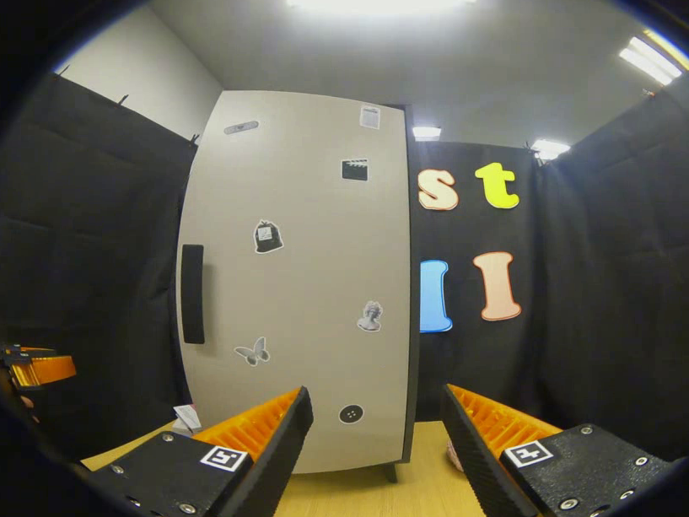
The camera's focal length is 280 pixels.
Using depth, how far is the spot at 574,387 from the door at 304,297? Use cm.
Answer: Approximately 96.3 centimetres.
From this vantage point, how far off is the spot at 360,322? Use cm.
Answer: The camera is 37.6 centimetres from the spot at 360,322.
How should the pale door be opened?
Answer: Grasp the vertical bar on its left side firmly and pull gently, keeping the path of the door clear.
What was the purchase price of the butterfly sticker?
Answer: The photo does not indicate its price.
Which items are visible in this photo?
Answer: The photo shows a pale door with a black handle and several stickers, colourful letter shapes, dark curtains, ceiling lights and a gripper with orange fingers.
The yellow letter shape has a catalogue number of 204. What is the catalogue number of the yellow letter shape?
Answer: Its catalogue number is 204.
